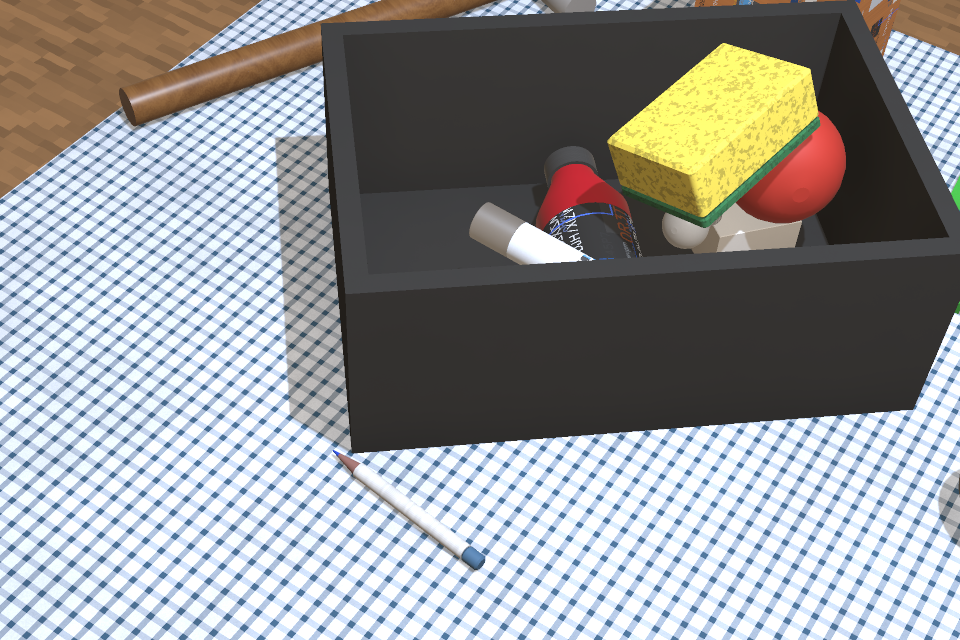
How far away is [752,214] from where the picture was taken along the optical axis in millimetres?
793

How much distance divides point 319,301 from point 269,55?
0.195 m

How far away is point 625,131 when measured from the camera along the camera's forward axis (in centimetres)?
73.7

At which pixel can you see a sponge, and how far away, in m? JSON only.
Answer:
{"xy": [715, 133], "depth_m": 0.713}

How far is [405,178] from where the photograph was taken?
33.88 inches

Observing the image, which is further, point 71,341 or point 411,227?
point 411,227

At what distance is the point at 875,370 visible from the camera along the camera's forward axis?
746 millimetres

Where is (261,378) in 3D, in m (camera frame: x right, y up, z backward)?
(-0.116, -0.031, -0.772)

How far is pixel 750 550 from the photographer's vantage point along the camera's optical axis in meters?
0.712

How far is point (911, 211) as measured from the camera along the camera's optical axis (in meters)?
0.734

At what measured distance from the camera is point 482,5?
39.11 inches

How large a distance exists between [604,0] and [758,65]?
287 millimetres

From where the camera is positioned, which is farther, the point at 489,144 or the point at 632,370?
the point at 489,144

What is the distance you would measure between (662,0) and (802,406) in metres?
0.370

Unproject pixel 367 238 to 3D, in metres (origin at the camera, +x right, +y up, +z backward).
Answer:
(-0.065, 0.047, -0.841)

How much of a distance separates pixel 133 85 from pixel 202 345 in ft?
0.651

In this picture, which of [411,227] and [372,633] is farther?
[411,227]

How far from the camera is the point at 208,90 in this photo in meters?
0.904

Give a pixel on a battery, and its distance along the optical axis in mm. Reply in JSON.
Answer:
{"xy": [519, 238], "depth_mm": 744}
